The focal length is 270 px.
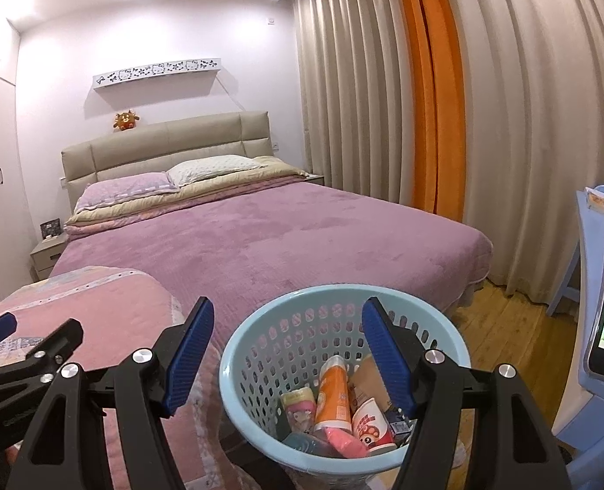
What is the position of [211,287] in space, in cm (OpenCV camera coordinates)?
(-25.0, 11.8, 71.5)

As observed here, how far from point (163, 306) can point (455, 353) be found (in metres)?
0.360

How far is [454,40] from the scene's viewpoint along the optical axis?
1.144 m

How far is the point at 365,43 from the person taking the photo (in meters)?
1.570

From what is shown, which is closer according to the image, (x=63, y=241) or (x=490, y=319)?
(x=490, y=319)

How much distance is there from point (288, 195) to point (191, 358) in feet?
5.177

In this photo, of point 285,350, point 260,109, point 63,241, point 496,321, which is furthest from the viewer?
point 260,109

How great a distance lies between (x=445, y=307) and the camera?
0.861m

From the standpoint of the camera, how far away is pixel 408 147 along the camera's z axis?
5.501 feet

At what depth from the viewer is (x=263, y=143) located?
2.369 meters

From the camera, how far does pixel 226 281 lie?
736mm

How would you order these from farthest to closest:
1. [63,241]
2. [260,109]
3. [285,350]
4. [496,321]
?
[260,109] → [63,241] → [496,321] → [285,350]

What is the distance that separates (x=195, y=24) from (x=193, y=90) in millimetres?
701

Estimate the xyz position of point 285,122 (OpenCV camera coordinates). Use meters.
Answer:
(-0.162, -1.253, 2.561)

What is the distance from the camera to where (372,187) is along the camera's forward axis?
6.747 feet

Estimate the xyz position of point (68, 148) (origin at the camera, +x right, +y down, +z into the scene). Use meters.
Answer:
(-1.833, -0.751, 1.421)

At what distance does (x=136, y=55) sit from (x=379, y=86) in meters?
2.046

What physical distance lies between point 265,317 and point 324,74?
243.0cm

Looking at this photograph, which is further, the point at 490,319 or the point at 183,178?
the point at 183,178

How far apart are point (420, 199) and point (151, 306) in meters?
1.843

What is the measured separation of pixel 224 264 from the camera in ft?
2.742

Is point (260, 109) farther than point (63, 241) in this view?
Yes

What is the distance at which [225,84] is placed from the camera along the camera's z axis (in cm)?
213.3
